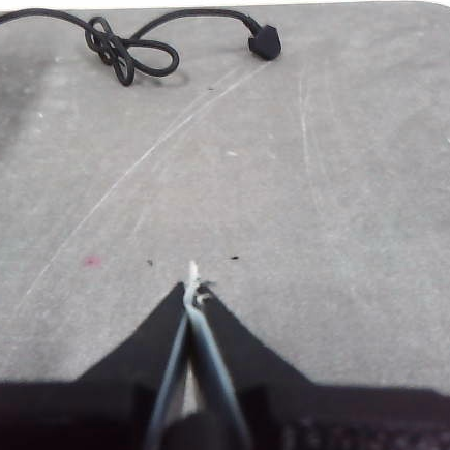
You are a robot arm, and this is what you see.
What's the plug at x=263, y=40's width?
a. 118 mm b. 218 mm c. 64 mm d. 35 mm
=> d
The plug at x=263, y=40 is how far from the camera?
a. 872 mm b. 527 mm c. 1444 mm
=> b
